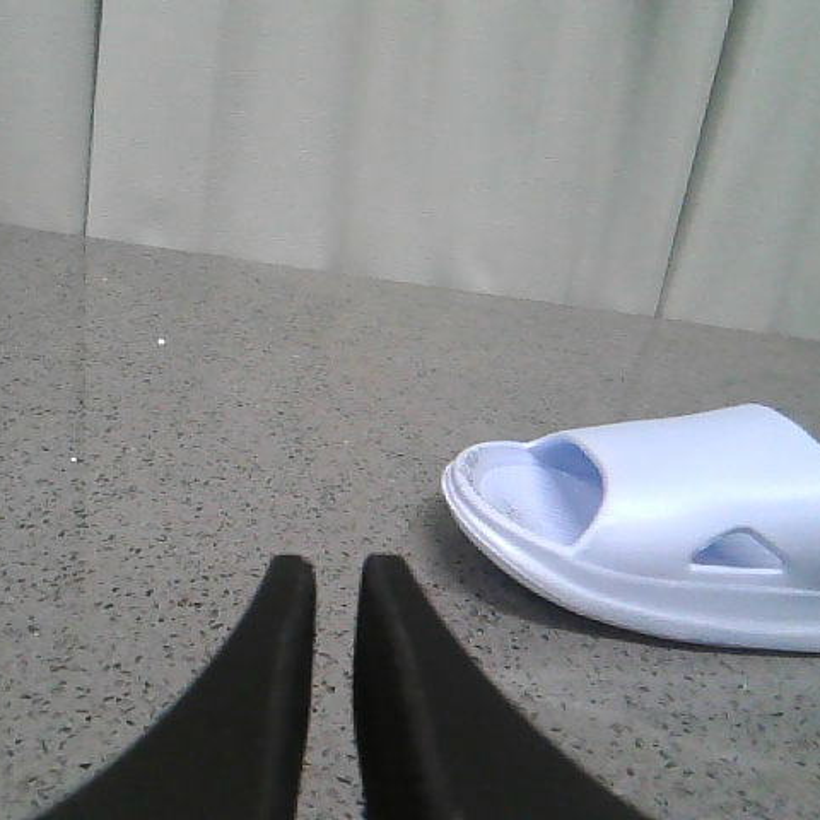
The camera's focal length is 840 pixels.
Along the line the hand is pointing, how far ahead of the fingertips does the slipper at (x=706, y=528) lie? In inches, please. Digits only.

5.2

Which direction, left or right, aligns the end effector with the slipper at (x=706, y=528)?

right

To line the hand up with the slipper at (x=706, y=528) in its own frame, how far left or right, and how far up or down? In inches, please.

right: 4.6 and down: 2.6

